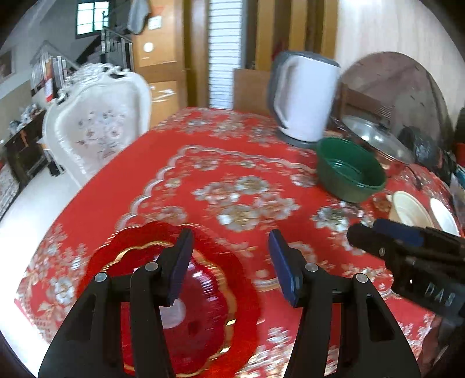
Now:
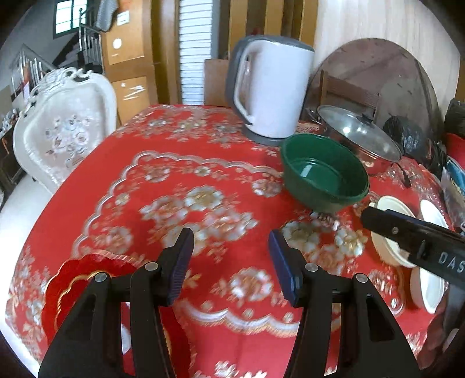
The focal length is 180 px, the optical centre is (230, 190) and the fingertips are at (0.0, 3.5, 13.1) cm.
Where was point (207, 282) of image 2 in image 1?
[261, 253]
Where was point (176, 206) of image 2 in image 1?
[228, 191]
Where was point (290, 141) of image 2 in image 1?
[322, 143]
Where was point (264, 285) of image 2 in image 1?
[310, 256]
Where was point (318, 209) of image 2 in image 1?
[346, 199]
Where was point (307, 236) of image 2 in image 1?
[339, 219]
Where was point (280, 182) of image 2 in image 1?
[314, 177]
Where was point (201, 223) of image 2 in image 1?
[252, 205]
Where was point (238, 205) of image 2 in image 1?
[282, 192]
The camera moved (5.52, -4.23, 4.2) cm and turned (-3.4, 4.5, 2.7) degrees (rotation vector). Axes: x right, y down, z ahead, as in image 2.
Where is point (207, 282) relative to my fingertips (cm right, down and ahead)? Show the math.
Match in image 1: (261, 253)
Lens distortion: too large to triangulate
Depth by eye ≈ 19.6 cm
Right of the camera ≈ -2.8 cm
Down from the camera ≈ 11.2 cm
From the fingertips = (right, down, depth) - fingertips = (-2.8, 11.2, 19.6) - (0.0, 3.5, 13.1) = (-2.8, 7.7, 6.5) cm
Between the fingers? no
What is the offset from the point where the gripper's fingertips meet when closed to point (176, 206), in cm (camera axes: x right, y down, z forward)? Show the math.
Match in image 1: (228, 191)
Lens distortion: small
Without the rotation = (228, 191) rotated by (3.4, -4.5, -2.7) degrees = (214, 181)
Disparity in x = 214 - 176 = 38 px
Pixels from centre = 214 - 230 = -16 px
Depth = (focal length × move right - pixels from centre × move ahead) / disparity = (180 × 5.52 - (-16) × 4.2) / 38 = (993.6 - (-67.2)) / 38 = 1060.8 / 38 = 27.9 cm
Right of the camera ≈ -8.6 cm
Down from the camera ≈ 2.7 cm
From the fingertips = (right, down, depth) - fingertips = (-8.6, 2.7, 27.9) - (0.0, 3.5, 13.1) = (-8.6, -0.8, 14.8) cm
Between the fingers? no
